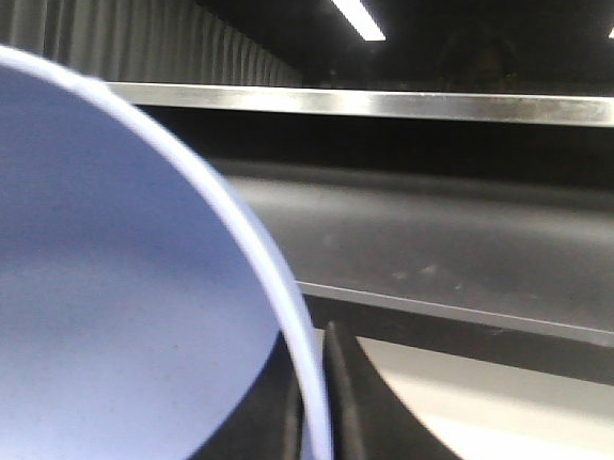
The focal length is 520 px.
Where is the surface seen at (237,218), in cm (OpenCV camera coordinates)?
(-1.4, -0.2, 10.6)

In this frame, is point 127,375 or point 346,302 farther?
point 346,302

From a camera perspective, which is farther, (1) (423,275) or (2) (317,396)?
(1) (423,275)

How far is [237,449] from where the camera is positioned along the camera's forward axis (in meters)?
0.070

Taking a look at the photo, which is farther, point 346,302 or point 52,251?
point 346,302

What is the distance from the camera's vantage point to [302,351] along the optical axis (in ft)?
0.312

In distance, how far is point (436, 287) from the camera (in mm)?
309

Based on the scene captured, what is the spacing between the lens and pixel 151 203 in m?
0.143

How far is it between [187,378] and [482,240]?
0.752 feet

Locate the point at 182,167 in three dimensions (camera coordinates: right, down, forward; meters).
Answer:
(-0.025, -0.013, 0.105)

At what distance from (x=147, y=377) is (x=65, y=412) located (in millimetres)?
27

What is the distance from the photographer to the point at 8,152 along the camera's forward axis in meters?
0.140

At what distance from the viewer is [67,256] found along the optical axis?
15.7 cm

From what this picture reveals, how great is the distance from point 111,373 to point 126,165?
6.3 cm

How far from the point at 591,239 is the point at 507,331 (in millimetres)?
85

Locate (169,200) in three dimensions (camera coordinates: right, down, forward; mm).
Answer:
(-37, -8, 140)

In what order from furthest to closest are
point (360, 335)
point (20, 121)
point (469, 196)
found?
point (469, 196)
point (360, 335)
point (20, 121)

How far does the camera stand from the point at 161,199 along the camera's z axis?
14.1cm

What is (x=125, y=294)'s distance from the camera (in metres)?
0.156

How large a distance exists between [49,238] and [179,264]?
0.040 metres

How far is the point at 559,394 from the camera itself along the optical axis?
32.7 centimetres

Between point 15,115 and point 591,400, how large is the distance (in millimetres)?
338

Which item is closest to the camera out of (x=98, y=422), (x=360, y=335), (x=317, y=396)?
(x=317, y=396)
